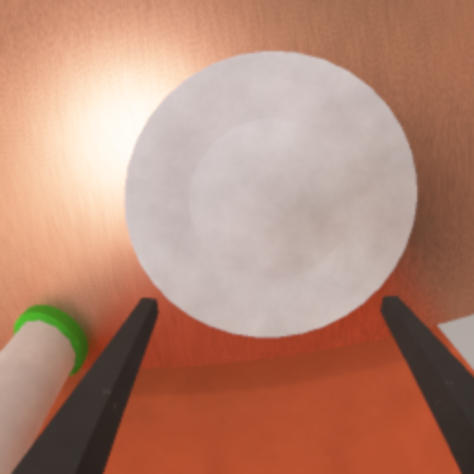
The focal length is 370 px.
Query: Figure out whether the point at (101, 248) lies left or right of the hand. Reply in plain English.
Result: To grasp the point at (101, 248), the jaws have to slide left.
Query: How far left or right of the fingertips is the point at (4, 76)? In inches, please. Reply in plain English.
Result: Compared with the fingertips, the point at (4, 76) sits off to the side by 9.6 in to the left.
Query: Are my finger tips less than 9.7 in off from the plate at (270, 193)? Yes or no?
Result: yes
